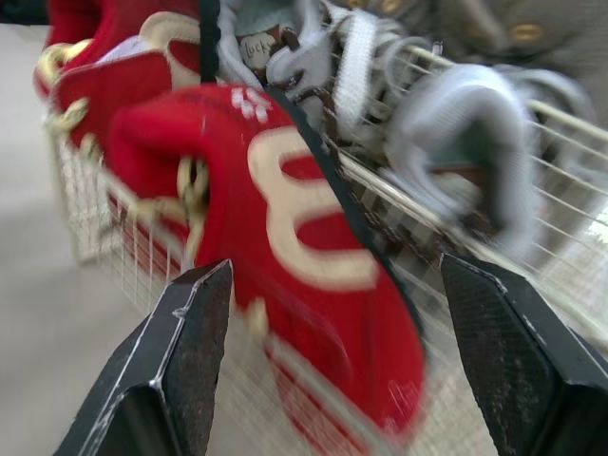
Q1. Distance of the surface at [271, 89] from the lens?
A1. 149 millimeters.

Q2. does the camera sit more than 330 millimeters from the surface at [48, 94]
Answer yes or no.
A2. No.

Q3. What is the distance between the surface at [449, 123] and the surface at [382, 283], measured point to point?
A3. 61 millimeters.

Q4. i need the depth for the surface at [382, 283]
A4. 137 millimeters.

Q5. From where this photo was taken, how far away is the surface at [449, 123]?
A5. 127 millimeters.

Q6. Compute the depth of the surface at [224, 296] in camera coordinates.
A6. 103 millimeters.

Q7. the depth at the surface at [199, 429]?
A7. 72 millimeters.

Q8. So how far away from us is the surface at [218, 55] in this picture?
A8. 172 millimeters.

